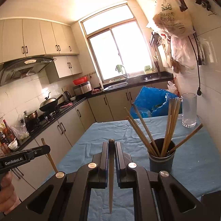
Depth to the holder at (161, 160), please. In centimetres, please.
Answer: 21.6
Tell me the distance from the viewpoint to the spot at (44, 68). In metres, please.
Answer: 1.465
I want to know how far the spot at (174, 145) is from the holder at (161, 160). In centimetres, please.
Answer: 5.8
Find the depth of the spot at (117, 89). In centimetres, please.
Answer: 156.7
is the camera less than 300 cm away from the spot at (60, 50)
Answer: yes
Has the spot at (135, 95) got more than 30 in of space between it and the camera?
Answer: yes
